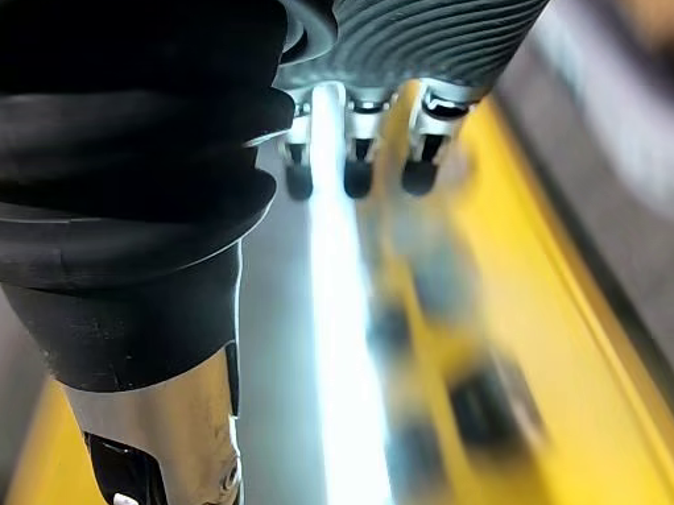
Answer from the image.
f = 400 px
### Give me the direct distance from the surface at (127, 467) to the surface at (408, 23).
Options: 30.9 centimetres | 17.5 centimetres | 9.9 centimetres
9.9 centimetres

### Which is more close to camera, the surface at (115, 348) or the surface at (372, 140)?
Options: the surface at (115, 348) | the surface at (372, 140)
the surface at (115, 348)

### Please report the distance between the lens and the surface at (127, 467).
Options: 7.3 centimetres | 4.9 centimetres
7.3 centimetres

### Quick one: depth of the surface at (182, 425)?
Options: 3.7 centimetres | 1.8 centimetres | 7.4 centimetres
7.4 centimetres

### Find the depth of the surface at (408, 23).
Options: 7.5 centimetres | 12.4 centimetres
7.5 centimetres

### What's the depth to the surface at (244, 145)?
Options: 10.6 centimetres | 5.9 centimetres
5.9 centimetres

